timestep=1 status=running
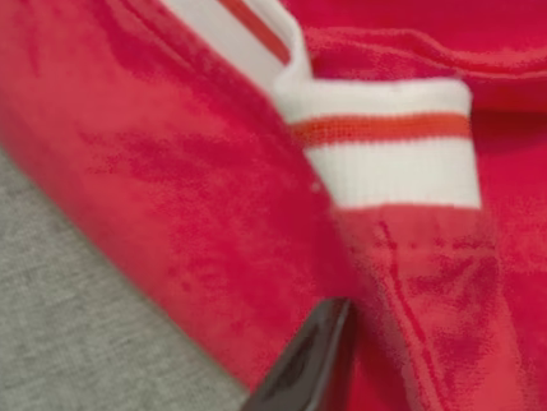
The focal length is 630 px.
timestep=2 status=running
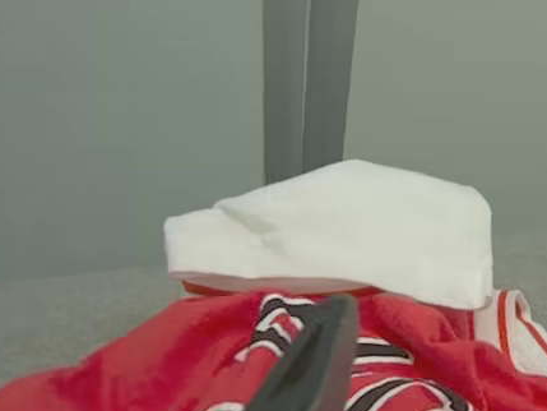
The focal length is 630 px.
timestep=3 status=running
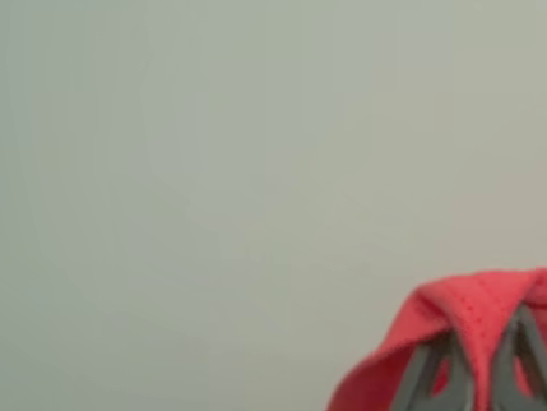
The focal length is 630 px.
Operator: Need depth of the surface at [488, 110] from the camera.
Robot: About 27.0 cm.
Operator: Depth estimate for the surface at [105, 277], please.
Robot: About 32.2 cm.
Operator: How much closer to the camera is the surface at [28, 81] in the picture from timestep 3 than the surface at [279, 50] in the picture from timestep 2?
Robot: 23.8 cm.
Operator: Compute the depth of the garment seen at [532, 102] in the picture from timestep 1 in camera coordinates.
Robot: About 11.5 cm.
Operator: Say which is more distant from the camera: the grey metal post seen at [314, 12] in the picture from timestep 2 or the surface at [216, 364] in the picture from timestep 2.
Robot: The grey metal post seen at [314, 12] in the picture from timestep 2.
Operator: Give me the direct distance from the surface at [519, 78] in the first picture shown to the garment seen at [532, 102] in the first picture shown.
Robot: About 0.5 cm.
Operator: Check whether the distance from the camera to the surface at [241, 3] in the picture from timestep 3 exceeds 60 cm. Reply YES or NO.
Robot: NO.
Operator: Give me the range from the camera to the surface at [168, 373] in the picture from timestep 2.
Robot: About 19.5 cm.
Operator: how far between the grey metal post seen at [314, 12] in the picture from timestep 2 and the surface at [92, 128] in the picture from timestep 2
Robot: About 19.7 cm.
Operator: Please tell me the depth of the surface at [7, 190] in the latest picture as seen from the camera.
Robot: About 32.0 cm.
